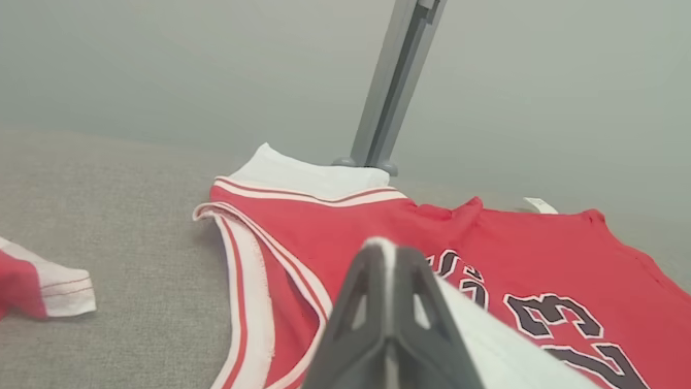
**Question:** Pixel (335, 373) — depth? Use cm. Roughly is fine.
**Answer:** 7 cm

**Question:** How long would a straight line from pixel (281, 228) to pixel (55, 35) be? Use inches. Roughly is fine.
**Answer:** 19 in

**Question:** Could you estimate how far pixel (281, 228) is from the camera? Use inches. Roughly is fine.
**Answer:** 13 in

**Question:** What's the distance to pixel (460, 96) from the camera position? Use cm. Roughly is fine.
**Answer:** 79 cm

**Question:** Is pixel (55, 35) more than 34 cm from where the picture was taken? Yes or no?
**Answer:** Yes

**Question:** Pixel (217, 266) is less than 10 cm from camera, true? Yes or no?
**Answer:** No

